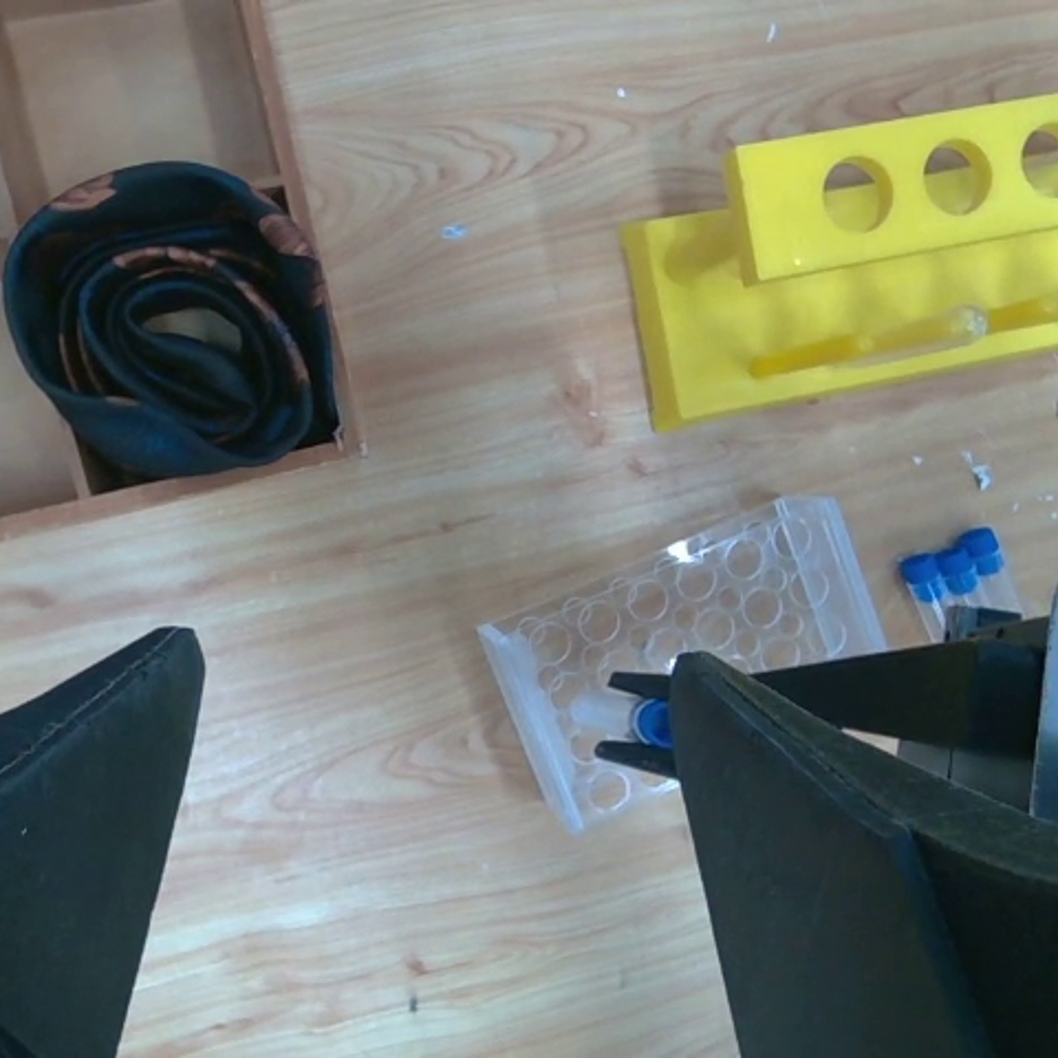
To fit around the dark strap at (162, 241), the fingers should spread 3.4 inches.
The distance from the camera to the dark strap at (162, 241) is 10.8 inches.
